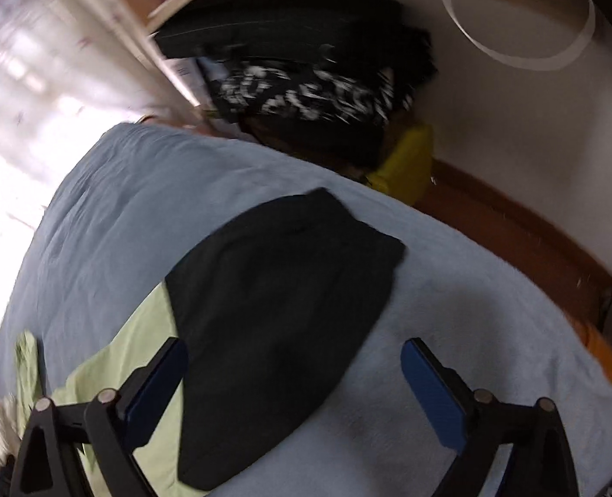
Please determine how far apart the pale cover at (x=445, y=312) and the point at (x=294, y=411) are.
Answer:
11.7 cm
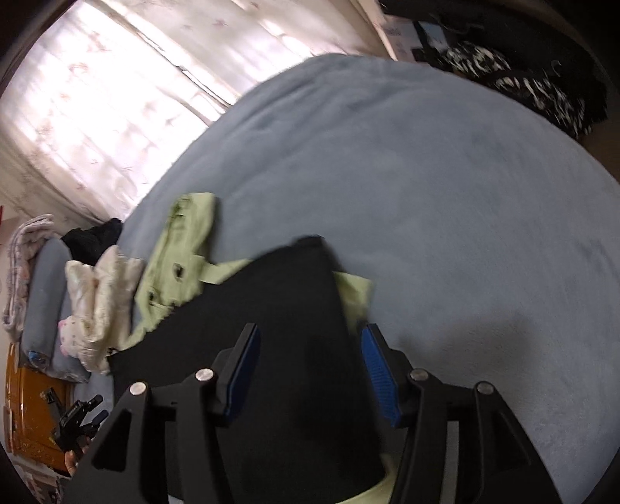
Please determine how far apart the bed at (x=446, y=194) and the point at (x=479, y=378) are.
Answer:
16.5 cm
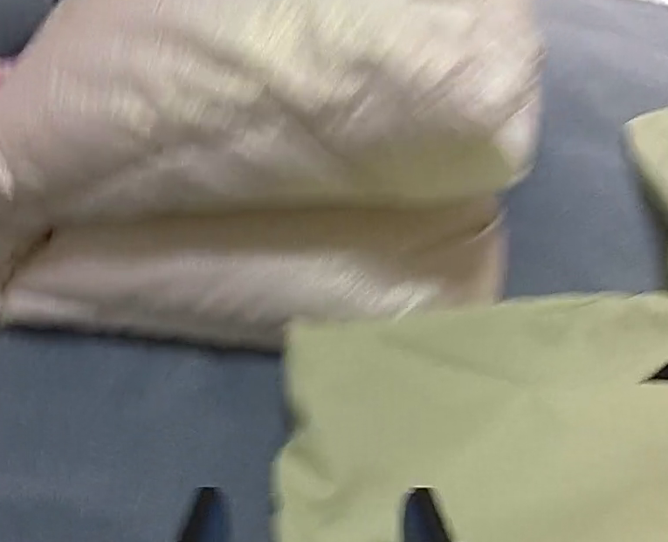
Please determine how far apart the point at (x=280, y=390) and the hooded jacket at (x=555, y=476) are.
Answer:
11.4 cm
